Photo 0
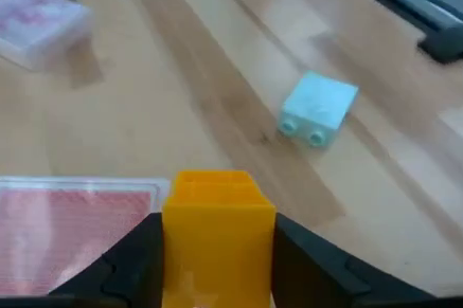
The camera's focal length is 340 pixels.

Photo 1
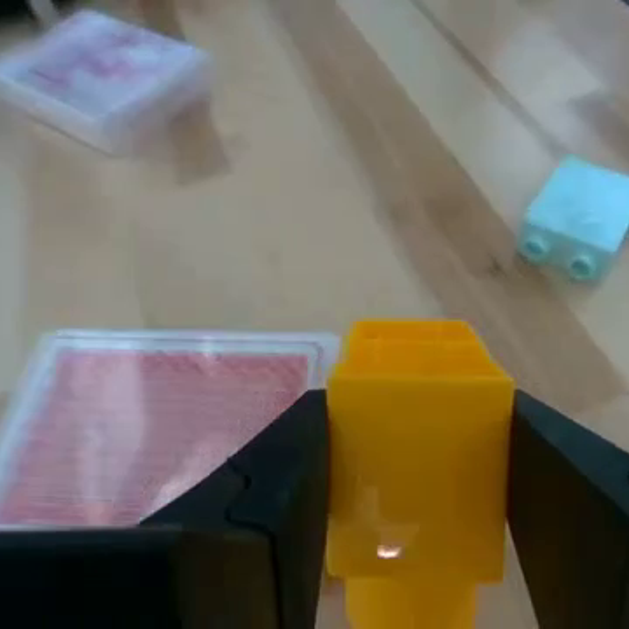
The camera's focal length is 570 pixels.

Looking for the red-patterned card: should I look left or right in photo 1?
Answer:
left
